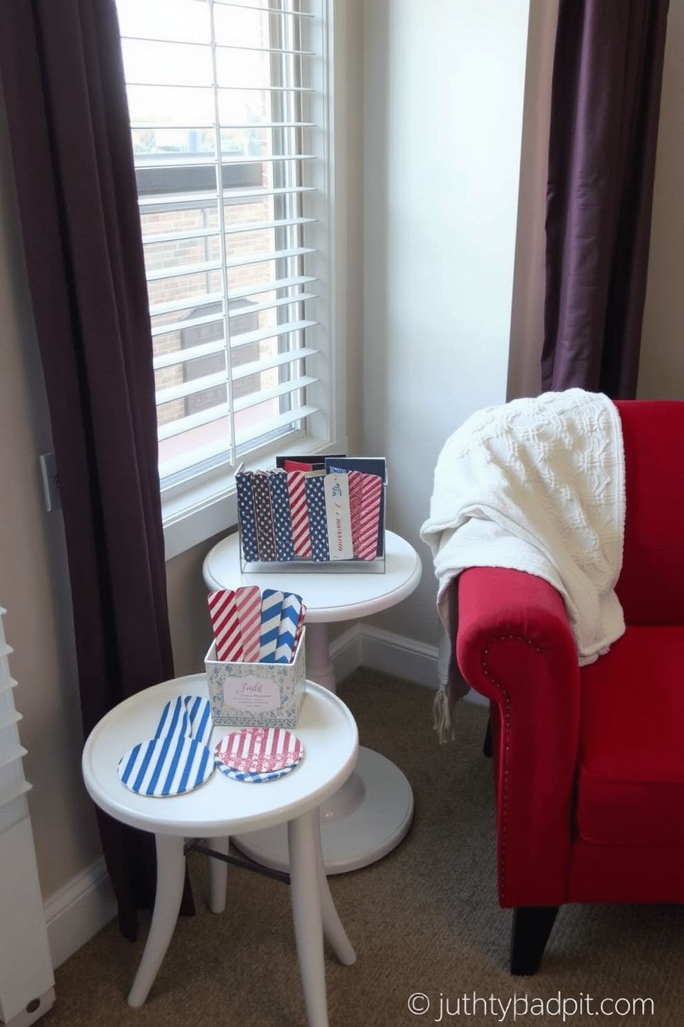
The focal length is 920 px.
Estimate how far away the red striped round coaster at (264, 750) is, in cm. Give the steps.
Edge pixels: (214, 751), (303, 751)
Physical size: about 13.6 cm
Size in pixels = 303 - 214 = 89 px
Distance from the camera = focal length * physical size / size in pixels = 920 * 13.6 / 89 = 140.6 cm
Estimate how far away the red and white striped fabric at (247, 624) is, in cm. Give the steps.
Edge pixels: (247, 586), (254, 662)
Physical size: about 12.6 cm
Size in pixels = sqrt((254 - 247)^2 + (662 - 586)^2) = 76 px
Distance from the camera = focal length * physical size / size in pixels = 920 * 12.6 / 76 = 152.5 cm
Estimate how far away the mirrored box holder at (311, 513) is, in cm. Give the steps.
Edge pixels: (237, 513), (384, 513)
Physical size: about 29.3 cm
Size in pixels = 384 - 237 = 147 px
Distance from the camera = focal length * physical size / size in pixels = 920 * 29.3 / 147 = 183.4 cm
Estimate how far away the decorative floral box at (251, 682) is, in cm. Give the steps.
Edge pixels: (207, 679), (305, 679)
Physical size: about 15.5 cm
Size in pixels = 305 - 207 = 98 px
Distance from the camera = focal length * physical size / size in pixels = 920 * 15.5 / 98 = 145.5 cm
